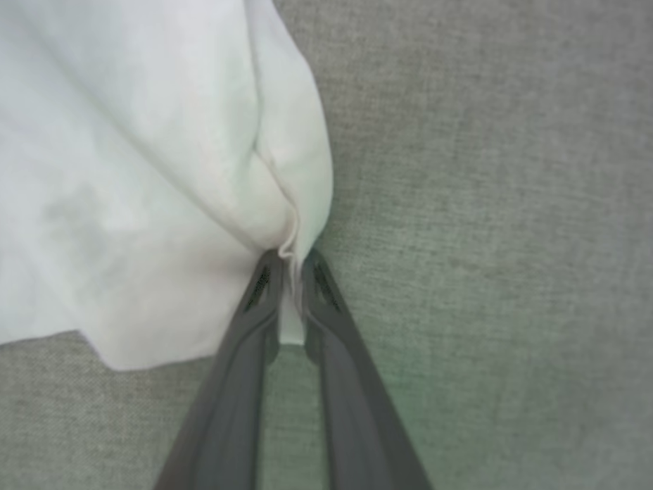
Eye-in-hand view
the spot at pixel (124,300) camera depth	3.4 inches
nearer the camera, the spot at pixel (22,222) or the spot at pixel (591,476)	the spot at pixel (22,222)
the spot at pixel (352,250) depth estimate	3.7 inches
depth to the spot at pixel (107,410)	3.4 inches
